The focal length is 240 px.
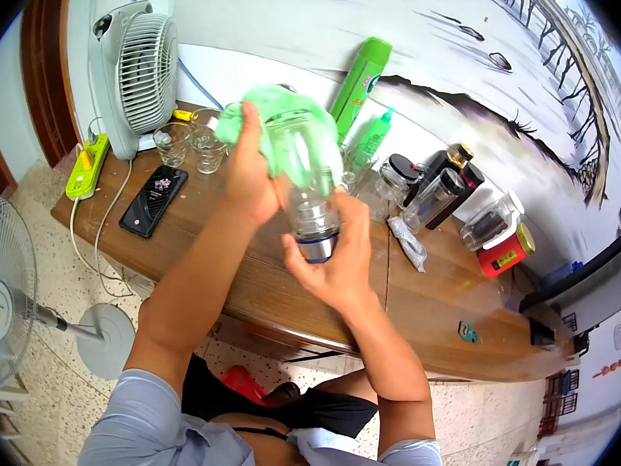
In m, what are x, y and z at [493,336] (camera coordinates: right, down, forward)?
(0.537, 0.296, 0.492)

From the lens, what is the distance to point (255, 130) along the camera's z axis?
23.9 cm

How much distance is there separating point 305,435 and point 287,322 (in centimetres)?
31.5

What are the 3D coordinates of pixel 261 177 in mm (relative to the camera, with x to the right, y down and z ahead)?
(-56, -63, 263)

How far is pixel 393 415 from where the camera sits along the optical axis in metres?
0.28

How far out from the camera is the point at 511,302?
0.62 metres

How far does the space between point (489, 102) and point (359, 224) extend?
1.684 ft

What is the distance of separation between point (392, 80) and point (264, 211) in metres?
0.44

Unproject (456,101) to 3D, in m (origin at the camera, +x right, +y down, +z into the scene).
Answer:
(0.355, -0.321, 0.434)

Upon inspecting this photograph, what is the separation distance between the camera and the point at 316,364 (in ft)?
3.62

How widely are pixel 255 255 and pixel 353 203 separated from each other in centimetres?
20.8

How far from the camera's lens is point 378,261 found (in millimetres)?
493

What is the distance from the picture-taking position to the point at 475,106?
422mm

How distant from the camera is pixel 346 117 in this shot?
1.650 ft

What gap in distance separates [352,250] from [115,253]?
0.39 m

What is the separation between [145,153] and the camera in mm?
429

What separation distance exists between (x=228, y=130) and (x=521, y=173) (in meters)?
0.83

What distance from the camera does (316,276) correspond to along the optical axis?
28.5cm
